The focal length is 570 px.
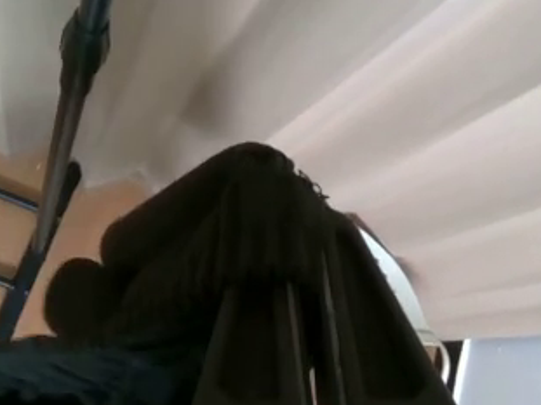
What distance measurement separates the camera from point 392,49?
0.612 meters

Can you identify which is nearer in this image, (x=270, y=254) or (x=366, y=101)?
(x=270, y=254)

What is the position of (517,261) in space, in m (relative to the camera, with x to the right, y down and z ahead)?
(0.407, 0.099, 0.930)

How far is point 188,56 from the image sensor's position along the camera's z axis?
781 millimetres

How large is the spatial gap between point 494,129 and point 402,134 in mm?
124

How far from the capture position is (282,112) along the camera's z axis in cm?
80.7

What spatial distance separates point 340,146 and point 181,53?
261 mm

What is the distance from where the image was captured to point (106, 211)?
124.7cm

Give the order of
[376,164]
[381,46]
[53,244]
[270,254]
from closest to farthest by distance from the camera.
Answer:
[270,254] → [381,46] → [376,164] → [53,244]

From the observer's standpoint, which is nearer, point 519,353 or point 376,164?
point 376,164

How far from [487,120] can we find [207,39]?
35.6cm

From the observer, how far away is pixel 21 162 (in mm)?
1177

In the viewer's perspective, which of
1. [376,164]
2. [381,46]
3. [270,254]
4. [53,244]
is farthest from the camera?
[53,244]

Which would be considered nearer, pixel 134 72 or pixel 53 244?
pixel 134 72

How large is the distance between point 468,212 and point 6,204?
2.932 ft

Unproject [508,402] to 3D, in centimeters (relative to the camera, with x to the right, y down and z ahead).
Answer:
(53.1, 44.7, 122.7)

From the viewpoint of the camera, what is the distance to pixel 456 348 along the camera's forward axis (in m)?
1.430

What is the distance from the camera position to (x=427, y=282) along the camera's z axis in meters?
1.151

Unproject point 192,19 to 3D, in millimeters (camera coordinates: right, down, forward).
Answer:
(-97, -222, 704)

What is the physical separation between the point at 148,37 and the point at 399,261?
64.8 centimetres

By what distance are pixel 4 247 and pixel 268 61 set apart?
2.362ft

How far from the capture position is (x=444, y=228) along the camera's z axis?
93.3 cm

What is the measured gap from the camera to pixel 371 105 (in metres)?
0.721
